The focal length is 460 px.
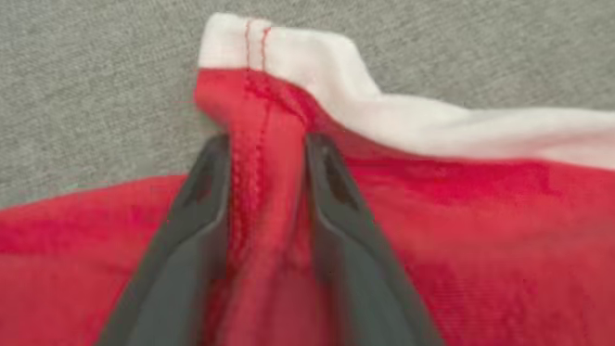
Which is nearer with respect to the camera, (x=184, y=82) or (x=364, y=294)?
(x=364, y=294)

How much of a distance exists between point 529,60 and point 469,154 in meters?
0.033

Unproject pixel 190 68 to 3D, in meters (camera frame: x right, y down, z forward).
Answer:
(-0.029, -0.026, 0.108)

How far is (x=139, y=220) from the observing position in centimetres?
9.4

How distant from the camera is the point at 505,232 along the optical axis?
3.96 inches

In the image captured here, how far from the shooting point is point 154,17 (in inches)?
4.40

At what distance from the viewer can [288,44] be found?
0.335 ft

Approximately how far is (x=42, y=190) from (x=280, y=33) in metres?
0.065

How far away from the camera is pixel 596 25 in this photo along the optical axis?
0.120 meters

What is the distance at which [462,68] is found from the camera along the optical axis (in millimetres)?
113

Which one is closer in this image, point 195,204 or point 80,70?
point 195,204

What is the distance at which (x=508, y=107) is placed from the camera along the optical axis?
0.111 m

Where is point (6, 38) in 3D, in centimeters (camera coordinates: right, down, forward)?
(-7.9, -3.5, 10.7)

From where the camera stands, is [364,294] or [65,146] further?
[65,146]

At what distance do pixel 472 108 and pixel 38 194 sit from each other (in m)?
0.101

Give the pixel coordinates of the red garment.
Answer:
(591, 288)

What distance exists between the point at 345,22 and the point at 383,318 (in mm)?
75

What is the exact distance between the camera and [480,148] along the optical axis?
0.102m
